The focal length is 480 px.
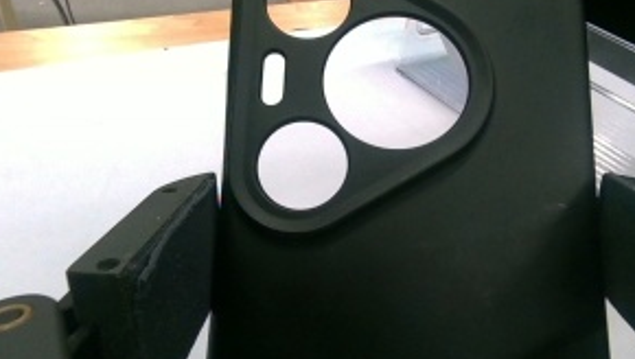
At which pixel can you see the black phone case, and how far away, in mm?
(408, 217), 88 mm

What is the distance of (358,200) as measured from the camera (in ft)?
0.295

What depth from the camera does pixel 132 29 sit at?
1.466ft

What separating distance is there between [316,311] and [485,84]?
2.13 inches

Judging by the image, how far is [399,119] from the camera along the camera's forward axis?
1.143ft

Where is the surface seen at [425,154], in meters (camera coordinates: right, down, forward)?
(0.021, -0.005, 0.090)

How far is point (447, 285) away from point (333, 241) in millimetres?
23

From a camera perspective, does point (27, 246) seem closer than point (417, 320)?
No

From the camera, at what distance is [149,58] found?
0.369 metres

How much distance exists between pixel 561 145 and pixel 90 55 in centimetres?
40.0

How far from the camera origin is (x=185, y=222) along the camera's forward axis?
7.9cm

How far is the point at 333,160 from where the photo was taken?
0.992 ft

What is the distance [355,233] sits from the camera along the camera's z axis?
0.089 metres

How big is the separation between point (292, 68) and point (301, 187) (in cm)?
18.3

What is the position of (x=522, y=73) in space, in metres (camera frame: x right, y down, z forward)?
(0.040, -0.021, 0.091)

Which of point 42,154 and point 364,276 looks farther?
point 42,154

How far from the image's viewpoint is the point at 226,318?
0.090 meters

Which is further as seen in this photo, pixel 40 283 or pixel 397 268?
pixel 40 283
